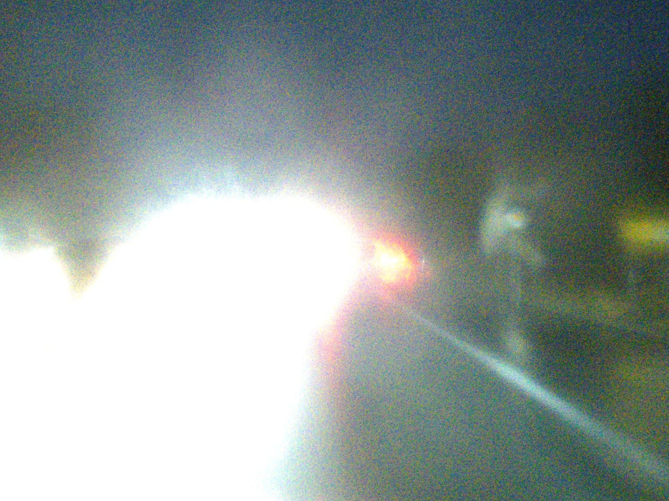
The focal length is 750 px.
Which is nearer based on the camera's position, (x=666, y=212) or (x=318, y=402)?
(x=318, y=402)

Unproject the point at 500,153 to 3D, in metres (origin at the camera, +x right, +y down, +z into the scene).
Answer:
(5.97, -3.32, 27.04)

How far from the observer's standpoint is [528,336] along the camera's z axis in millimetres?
26904

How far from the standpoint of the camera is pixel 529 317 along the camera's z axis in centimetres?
2689

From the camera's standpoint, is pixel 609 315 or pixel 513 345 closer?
pixel 609 315

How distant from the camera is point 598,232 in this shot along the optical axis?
18.6m

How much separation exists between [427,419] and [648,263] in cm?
1354

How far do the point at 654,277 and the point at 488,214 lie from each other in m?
9.31

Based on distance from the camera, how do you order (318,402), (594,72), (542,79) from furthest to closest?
(542,79) > (594,72) > (318,402)

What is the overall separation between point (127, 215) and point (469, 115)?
1789 centimetres

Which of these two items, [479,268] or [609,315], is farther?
[479,268]

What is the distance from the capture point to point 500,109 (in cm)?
2675

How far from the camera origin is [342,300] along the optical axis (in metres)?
24.9

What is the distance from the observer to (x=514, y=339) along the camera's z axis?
27171 mm

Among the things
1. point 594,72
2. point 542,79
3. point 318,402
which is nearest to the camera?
point 318,402

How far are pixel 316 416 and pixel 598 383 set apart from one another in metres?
13.4

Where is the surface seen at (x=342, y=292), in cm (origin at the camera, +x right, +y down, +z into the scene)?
(27, 132, 2485)

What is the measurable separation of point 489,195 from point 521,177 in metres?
1.27

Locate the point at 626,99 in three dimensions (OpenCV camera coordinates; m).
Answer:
(7.12, -3.52, 18.24)

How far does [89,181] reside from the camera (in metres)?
11.5

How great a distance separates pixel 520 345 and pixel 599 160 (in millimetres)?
9991

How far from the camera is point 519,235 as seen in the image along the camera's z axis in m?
27.0

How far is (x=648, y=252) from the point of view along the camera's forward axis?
60.5 feet
